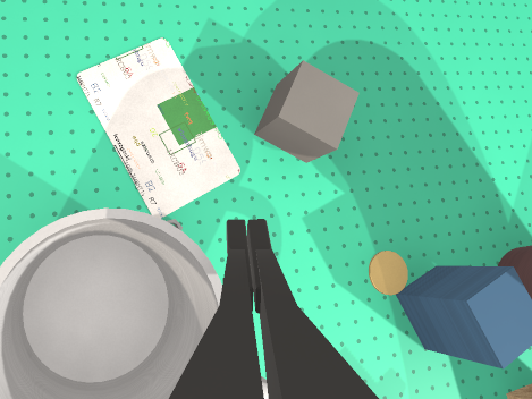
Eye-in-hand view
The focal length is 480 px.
fingertips nearer the card @ (x=159, y=126) or the coin @ (x=388, y=272): the card
left/right shift for the point at (x=324, y=16): right by 5.7 cm
the mug @ (x=92, y=324) from fingertips, gripper axes: left by 6.7 cm, down by 7.1 cm, forward by 3.0 cm
axial distance tip to the block @ (x=473, y=313): 3.2 cm
lateral correction for the block @ (x=473, y=313): right
lateral and vertical gripper move to the block @ (x=307, y=113): right by 3.6 cm, up by 1.2 cm
lateral correction for the point at (x=413, y=132): right
